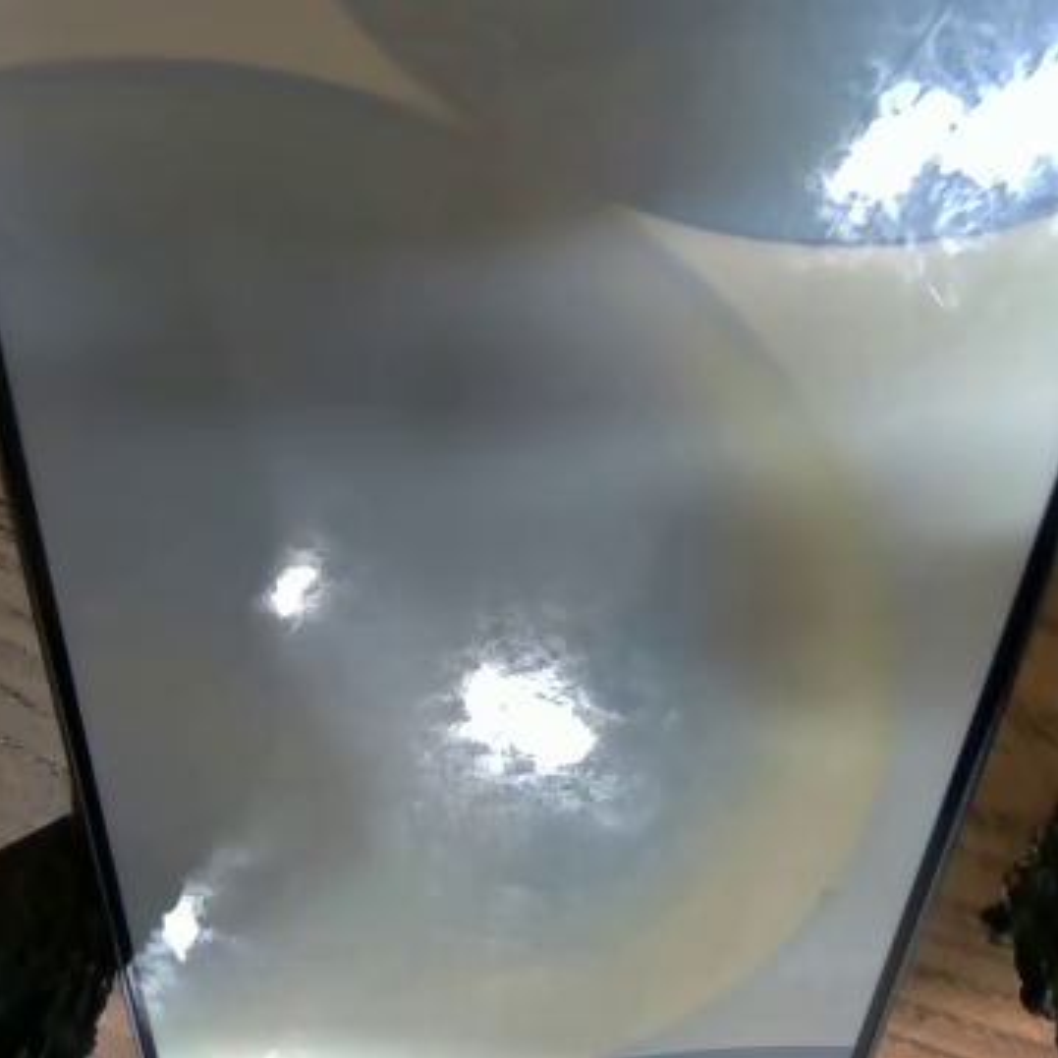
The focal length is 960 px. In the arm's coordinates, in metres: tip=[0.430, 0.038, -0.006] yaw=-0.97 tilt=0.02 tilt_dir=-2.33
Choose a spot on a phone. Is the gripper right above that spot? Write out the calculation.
Phone: at (561, 325)
Where the gripper would land: (582, 871)
Error right in the picture: about -0.002 m
Error up in the picture: about 0.055 m
Picture right, in the arm's axes = (cos(yaw), sin(yaw)) = (cos(-0.97), sin(-0.97)) = (0.565, -0.825)
Picture up, in the arm's axes = (-sin(yaw), cos(yaw)) = (0.825, 0.565)
Move = error right * picture right + error up * picture up = -0.002 * (0.565, -0.825) + 0.055 * (0.825, 0.565) = (0.044, 0.033) m
New position = tip + move = (0.430, 0.038) + (0.044, 0.033) = (0.474, 0.071) m
Length of the move = sqrt(0.044^2 + 0.033^2) = 0.055 m
Lined up (within 0.02 m)? 0.055 >= 0.02, so no
